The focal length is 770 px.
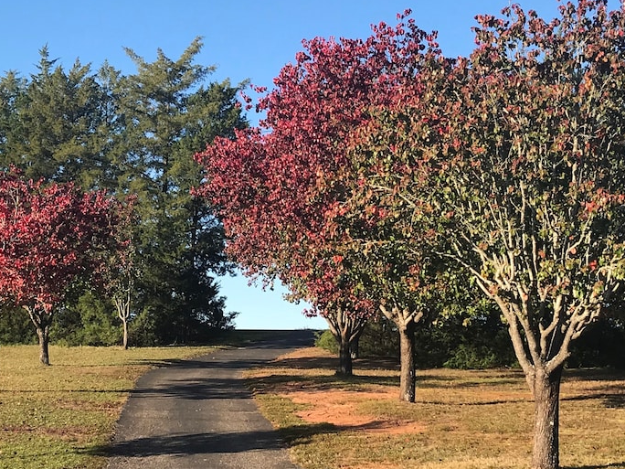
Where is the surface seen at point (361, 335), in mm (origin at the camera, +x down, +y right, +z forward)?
(6327, 3031, 47761)

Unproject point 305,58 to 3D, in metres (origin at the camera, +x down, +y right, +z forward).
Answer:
(-6.02, -0.25, 26.88)

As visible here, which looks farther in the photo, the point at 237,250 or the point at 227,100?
the point at 227,100

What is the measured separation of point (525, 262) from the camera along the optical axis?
14661mm

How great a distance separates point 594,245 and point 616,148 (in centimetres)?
227

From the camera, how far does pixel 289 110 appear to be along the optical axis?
27.0 meters

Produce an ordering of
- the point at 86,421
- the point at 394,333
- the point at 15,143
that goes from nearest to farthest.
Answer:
the point at 86,421, the point at 394,333, the point at 15,143

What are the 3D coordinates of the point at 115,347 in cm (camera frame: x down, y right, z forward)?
(805, -1400, 5400)

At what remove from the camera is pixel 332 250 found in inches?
703

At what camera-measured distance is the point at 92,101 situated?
77662 millimetres

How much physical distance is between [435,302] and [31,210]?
17.3 m

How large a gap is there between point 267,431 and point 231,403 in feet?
18.1

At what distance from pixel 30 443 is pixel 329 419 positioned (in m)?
8.38

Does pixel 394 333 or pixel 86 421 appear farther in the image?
pixel 394 333

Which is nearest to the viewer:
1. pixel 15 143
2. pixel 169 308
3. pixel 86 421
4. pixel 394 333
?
pixel 86 421

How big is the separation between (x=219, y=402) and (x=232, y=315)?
139ft

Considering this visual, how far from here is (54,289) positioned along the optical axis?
1067 inches

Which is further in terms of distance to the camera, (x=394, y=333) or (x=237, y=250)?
(x=394, y=333)

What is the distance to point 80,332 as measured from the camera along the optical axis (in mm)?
58965

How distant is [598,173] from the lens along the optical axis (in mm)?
14611

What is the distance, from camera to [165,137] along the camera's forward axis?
6718 cm

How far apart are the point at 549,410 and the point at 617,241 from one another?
3567 mm

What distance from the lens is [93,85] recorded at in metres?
77.6
